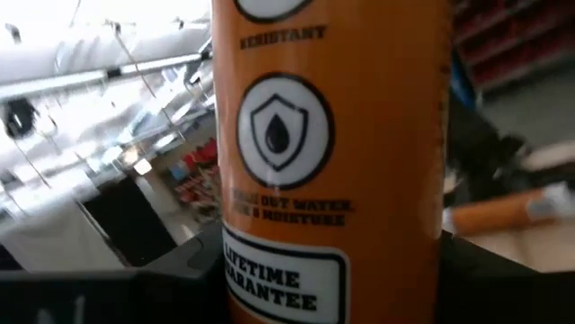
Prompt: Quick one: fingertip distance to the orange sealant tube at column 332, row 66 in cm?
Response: 7.0

